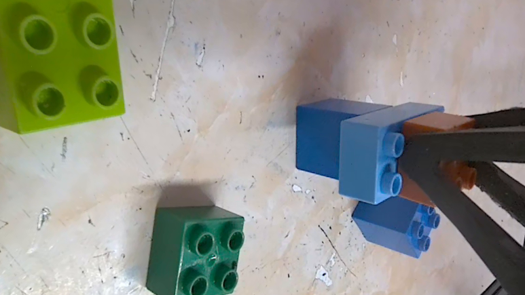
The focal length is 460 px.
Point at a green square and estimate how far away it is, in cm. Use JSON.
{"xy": [196, 241], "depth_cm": 16.8}
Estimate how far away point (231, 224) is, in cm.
18.6
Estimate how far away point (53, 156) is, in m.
0.147
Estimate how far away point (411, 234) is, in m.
0.272
